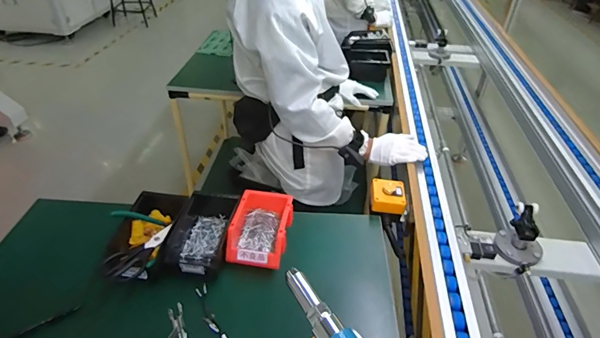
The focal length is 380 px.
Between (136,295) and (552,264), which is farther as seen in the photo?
(552,264)

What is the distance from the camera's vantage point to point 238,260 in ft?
2.455

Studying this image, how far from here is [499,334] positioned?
3.899ft

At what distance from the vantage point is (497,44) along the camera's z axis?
6.967ft

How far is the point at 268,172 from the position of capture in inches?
76.31

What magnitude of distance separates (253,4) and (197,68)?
775mm

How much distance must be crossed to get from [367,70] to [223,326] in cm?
113.0

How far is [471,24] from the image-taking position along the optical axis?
241.5 centimetres

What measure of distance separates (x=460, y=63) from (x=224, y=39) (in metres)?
1.275

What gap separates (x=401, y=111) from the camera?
4.290ft

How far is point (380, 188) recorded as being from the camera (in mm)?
923

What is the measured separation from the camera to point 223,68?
5.155ft

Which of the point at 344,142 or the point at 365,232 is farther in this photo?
the point at 344,142

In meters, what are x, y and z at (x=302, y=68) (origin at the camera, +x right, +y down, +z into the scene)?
(0.005, -0.236, 0.894)

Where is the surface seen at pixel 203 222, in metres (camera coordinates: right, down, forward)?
(-0.215, 0.119, 0.852)

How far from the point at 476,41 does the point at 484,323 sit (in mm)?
1776

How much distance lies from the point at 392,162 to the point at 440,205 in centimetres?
18.1

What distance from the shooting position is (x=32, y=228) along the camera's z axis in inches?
33.34

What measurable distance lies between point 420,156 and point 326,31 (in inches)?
16.54

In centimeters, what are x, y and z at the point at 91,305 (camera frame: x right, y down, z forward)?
(-37.9, 24.8, 69.2)

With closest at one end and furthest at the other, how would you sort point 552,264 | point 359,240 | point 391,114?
point 359,240 → point 552,264 → point 391,114

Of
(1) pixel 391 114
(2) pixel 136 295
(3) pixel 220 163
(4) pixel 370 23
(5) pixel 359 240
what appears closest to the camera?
(2) pixel 136 295
